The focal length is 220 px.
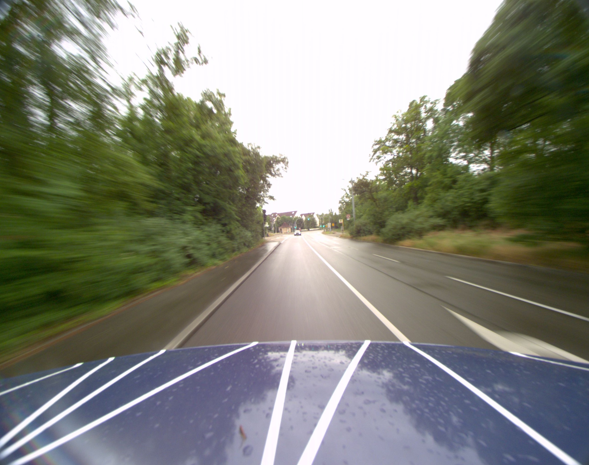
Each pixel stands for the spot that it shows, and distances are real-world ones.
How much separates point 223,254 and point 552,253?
1333cm

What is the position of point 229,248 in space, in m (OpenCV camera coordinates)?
(-3.61, 0.86, 12.07)

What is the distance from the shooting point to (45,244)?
3.47 meters

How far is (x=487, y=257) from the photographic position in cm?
889

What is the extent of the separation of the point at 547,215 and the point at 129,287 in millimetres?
11601

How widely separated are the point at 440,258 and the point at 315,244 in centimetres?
1236

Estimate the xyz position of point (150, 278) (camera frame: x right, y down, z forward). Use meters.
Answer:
(-3.92, 1.23, 5.93)

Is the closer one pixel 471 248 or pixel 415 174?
pixel 471 248

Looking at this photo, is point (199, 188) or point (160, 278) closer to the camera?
point (160, 278)

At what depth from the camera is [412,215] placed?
1572cm

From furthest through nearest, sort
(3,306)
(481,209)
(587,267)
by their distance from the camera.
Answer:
(481,209), (587,267), (3,306)

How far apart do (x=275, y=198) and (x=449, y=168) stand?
1990 centimetres

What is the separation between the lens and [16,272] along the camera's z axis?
3.40 meters

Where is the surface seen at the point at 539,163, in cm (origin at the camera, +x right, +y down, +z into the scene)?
(884, -249, 790)

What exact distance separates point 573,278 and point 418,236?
9.78 meters

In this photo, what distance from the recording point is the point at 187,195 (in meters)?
11.0

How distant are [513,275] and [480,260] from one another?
1.49 m

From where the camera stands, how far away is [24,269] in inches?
132

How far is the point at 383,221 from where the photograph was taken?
20870mm

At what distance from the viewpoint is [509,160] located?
7.65 m

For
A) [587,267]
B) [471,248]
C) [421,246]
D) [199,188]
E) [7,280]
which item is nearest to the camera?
[7,280]

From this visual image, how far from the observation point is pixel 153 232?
6.41 m

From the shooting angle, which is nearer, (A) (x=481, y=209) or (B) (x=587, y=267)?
(B) (x=587, y=267)
